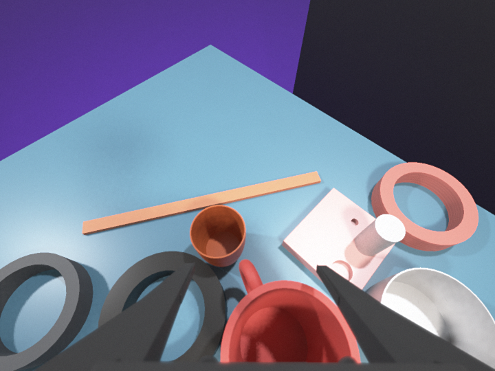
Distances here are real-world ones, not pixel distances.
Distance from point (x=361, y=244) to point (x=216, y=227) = 153 mm
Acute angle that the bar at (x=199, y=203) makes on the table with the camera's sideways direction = 14°
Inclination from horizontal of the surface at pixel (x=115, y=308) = 0°
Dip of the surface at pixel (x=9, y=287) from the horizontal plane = 90°
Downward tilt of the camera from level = 60°
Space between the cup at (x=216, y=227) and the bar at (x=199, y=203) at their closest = 34 mm
